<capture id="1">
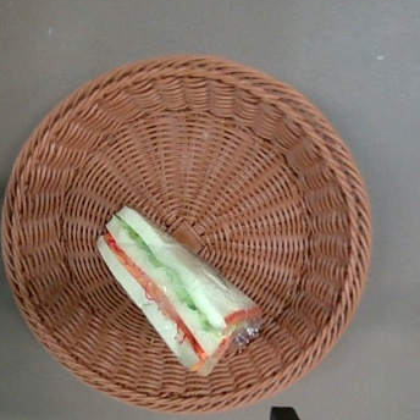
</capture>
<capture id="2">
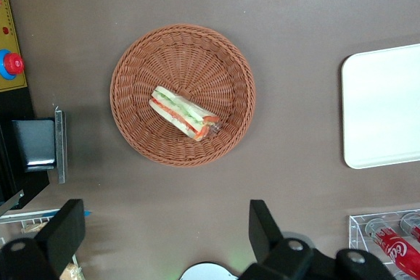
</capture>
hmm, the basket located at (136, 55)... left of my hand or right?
Left
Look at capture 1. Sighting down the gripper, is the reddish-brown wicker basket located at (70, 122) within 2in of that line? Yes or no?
No
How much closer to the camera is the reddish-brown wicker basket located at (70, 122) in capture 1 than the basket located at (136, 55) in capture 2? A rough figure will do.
8in
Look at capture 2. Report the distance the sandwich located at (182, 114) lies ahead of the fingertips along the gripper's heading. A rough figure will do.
Approx. 15in
